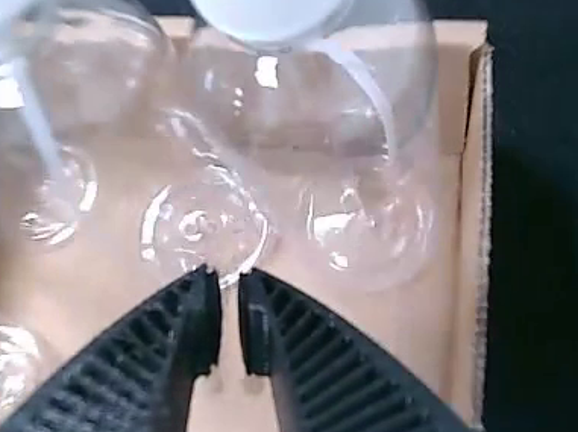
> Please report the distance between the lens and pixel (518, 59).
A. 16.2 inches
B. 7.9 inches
B.
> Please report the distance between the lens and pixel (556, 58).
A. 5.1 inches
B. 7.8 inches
B.
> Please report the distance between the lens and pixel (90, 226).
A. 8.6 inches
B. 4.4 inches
A.
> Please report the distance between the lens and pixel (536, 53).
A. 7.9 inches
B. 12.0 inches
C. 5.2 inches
A.
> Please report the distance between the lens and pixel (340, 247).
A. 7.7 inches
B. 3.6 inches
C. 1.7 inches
A.
